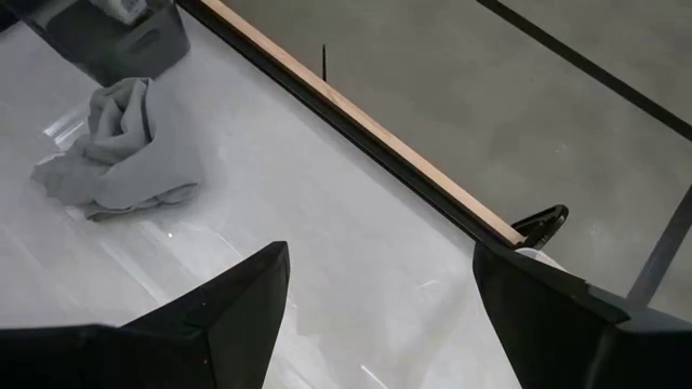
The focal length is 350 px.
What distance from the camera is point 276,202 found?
1.378 ft

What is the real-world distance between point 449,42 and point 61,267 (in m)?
1.56

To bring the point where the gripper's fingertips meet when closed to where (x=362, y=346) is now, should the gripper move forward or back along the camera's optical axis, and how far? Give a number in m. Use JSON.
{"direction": "forward", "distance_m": 0.267}

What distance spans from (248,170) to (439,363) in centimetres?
31.0

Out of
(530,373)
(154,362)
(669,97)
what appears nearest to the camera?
(154,362)

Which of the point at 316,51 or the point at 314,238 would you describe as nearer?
the point at 314,238

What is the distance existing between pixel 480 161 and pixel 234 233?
1.17m

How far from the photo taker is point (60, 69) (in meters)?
0.46

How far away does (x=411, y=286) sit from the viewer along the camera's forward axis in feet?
1.30

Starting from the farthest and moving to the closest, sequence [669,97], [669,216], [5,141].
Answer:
1. [669,97]
2. [669,216]
3. [5,141]

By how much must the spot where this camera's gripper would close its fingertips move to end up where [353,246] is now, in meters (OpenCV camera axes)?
(-0.009, 0.040, 0.299)

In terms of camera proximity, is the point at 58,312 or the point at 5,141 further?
the point at 5,141

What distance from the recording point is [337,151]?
44.3 centimetres

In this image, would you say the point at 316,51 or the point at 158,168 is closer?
the point at 158,168

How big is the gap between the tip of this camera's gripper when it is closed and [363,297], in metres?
0.30

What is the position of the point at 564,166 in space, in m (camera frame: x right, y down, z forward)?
(0.843, -0.116, 1.383)

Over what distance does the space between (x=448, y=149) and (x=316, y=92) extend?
102.5cm

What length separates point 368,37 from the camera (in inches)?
59.83

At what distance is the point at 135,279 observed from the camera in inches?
15.19

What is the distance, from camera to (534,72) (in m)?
1.50

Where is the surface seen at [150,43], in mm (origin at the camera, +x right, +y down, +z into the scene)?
(-247, -187, 427)

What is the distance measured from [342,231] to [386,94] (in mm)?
1140

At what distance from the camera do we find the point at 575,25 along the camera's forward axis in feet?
5.21

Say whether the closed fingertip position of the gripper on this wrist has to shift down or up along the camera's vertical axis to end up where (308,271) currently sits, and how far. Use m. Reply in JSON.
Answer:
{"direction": "down", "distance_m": 0.067}

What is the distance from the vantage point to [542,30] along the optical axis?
5.183 feet

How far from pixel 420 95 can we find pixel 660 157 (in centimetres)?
100.4

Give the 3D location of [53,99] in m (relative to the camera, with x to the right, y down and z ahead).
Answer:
(-0.383, -0.124, 0.446)
